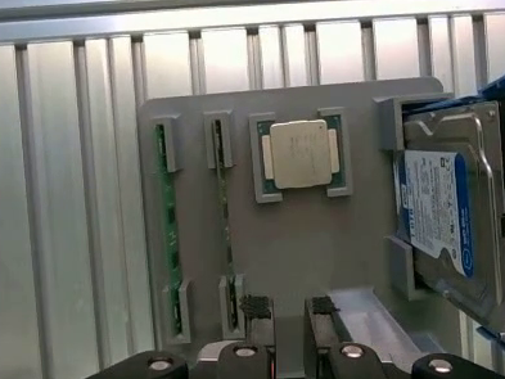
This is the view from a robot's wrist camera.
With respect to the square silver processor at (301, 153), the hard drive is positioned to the right in the frame.
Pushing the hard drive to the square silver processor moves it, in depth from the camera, farther
